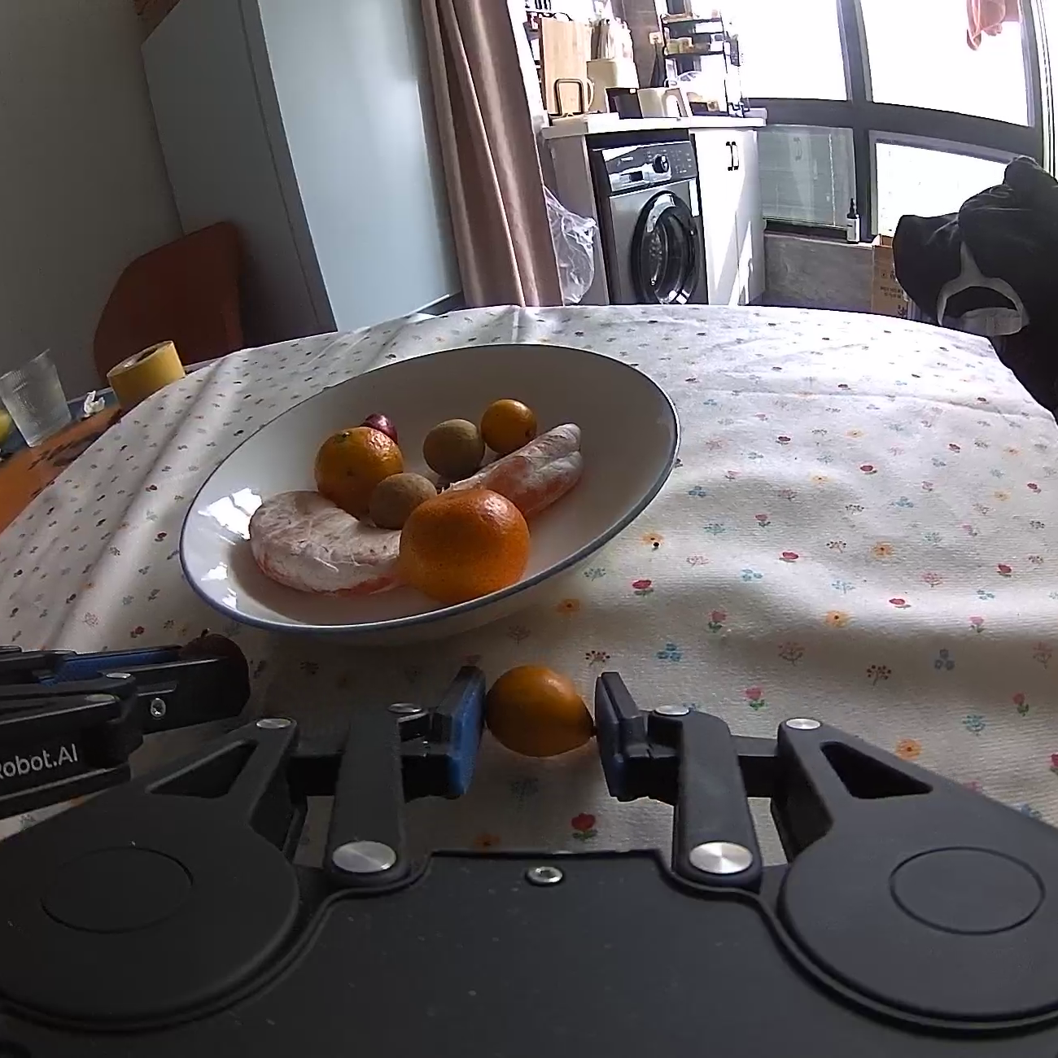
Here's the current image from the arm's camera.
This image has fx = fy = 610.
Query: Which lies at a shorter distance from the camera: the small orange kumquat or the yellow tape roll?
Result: The small orange kumquat
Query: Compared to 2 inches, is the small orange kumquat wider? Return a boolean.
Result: False
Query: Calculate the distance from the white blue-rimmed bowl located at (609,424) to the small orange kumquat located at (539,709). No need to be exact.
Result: 6 inches
